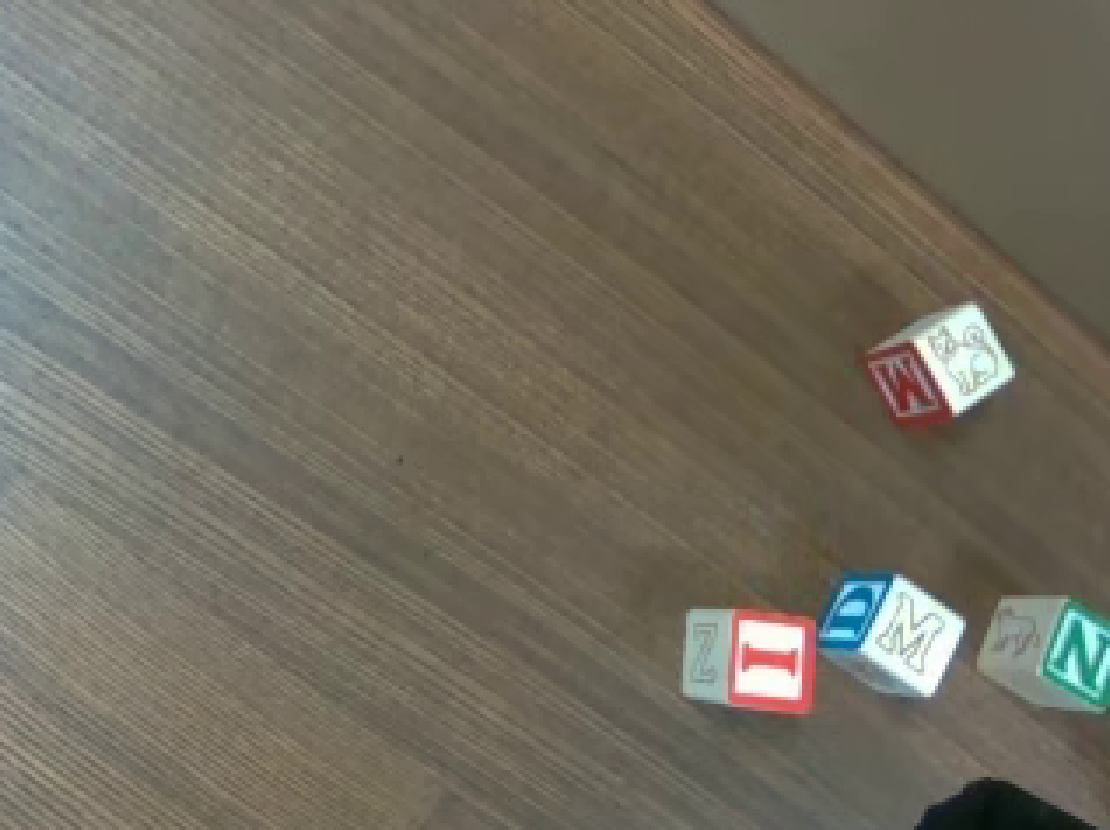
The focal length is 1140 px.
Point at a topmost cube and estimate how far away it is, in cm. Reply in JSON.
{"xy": [936, 365], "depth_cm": 38.4}
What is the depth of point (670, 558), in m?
0.386
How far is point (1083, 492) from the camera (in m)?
0.426
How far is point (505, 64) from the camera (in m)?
0.398
